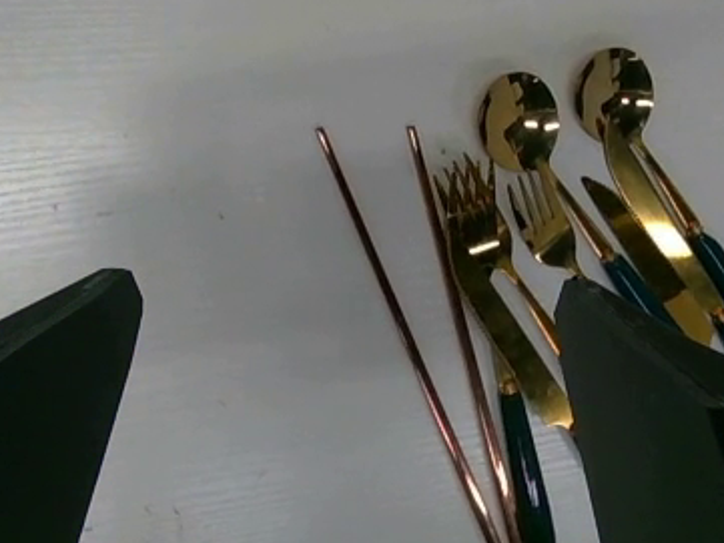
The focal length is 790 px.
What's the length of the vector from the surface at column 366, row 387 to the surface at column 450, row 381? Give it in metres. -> 0.039
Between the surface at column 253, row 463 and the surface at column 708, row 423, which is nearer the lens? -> surface at column 708, row 423
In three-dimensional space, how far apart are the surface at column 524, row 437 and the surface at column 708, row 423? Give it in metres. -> 0.290
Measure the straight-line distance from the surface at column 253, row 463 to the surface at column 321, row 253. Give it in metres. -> 0.094
